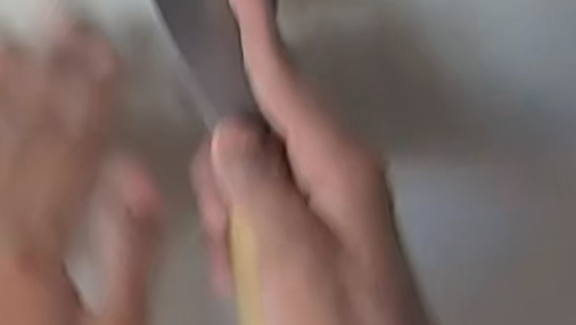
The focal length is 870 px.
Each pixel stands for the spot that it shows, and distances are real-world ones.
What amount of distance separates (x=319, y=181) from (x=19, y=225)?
4.00 inches

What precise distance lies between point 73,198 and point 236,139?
0.06 metres

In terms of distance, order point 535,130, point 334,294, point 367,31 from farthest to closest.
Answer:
point 535,130, point 367,31, point 334,294

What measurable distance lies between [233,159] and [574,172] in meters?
0.34

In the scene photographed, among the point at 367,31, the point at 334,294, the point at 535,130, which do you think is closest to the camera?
the point at 334,294

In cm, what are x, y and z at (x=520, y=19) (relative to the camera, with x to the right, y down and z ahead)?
(12.3, -7.6, 47.9)

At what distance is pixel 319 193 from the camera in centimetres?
29.2

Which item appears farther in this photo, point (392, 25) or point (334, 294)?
point (392, 25)

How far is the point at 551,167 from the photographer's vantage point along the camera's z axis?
58.1 centimetres

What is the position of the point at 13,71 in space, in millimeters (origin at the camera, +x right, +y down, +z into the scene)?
(-104, -34, 319)

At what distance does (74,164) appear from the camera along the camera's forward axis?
11.65 inches

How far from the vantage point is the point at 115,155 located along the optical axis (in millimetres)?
302

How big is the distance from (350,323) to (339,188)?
43 millimetres

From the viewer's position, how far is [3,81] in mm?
319

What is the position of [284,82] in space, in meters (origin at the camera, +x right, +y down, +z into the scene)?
(-0.002, -0.027, 0.295)

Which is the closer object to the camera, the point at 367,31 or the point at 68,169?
the point at 68,169

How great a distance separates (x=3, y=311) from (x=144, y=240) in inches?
2.06

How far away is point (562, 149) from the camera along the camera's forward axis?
56.6 cm

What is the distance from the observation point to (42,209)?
289 mm

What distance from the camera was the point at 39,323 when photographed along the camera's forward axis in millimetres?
282

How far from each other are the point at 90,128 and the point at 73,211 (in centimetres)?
3.1

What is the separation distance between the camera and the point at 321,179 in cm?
29.2
